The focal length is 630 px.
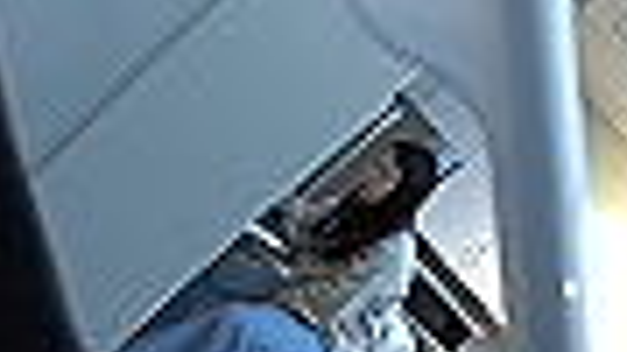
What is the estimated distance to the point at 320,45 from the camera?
374 millimetres

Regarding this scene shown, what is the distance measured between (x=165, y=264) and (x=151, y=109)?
0.300 feet

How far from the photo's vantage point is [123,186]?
371 mm

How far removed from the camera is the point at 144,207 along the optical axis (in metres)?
0.374

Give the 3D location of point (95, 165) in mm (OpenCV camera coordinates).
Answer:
(-124, -5, 368)

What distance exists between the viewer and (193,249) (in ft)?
1.247

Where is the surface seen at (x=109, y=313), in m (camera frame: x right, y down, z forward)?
(-0.123, 0.083, 0.383)

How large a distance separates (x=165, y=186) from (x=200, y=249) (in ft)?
0.141

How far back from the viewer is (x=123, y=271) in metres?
0.378

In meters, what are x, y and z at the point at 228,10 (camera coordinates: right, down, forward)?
(-0.047, -0.092, 0.366)

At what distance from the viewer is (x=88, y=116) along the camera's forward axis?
0.367 m

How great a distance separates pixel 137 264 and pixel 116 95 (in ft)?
0.324

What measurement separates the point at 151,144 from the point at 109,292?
9.3 cm

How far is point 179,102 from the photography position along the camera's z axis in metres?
0.368

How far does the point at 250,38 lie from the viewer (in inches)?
14.52

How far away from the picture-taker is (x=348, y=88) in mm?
378
